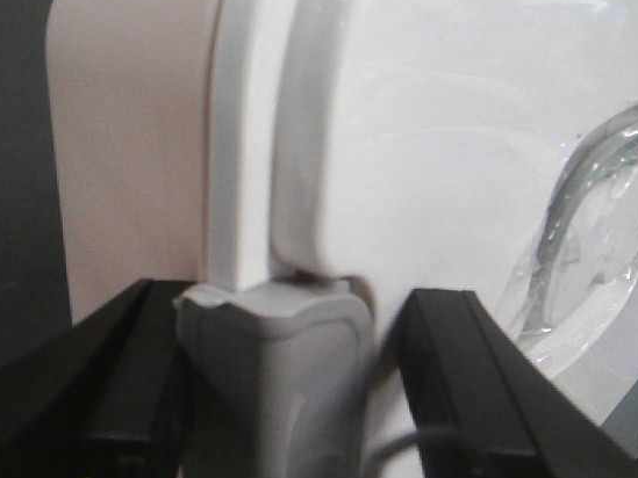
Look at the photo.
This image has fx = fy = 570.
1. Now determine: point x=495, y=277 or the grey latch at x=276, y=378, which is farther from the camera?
point x=495, y=277
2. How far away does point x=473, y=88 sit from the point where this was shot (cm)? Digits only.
10.6
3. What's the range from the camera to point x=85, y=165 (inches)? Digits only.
4.8
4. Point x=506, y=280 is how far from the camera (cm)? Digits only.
14.9
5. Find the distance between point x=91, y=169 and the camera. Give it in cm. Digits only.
12.0
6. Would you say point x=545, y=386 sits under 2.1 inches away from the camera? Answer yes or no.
no
